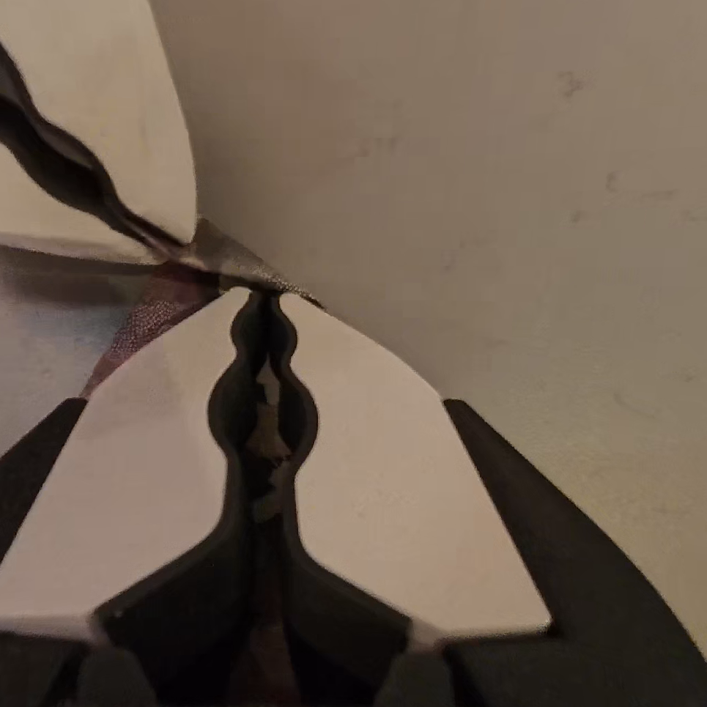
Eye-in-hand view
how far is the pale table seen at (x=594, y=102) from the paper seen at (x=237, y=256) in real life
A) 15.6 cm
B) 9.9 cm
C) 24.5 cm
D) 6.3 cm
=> B
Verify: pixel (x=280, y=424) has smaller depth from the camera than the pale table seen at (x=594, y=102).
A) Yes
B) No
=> A
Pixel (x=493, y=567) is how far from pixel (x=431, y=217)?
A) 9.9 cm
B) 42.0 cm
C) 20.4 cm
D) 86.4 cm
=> A
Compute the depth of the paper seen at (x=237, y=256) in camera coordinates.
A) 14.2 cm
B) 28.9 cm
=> A
